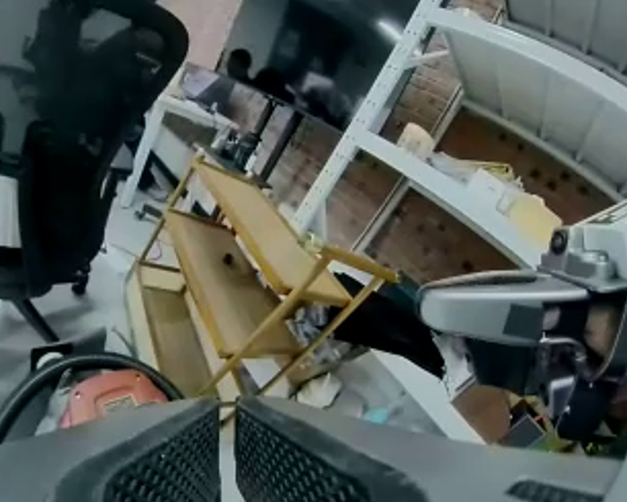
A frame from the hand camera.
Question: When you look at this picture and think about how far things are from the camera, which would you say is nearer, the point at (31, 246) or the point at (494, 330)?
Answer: the point at (494, 330)

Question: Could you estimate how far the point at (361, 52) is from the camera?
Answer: ~1.12 m

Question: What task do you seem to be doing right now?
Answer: Unclear; nothing is visibly being gripped.

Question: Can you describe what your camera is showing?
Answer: I see a tilted view of a cluttered room with a black office chair, a wooden tiered rack, white metal shelving and a large dark screen, with my gripper's dark textured fingers at the bottom.

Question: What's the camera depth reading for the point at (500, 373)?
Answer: ~0.22 m

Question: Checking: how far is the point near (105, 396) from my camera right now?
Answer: ~0.42 m

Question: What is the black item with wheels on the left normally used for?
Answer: It's an office chair, used for sitting at a desk.

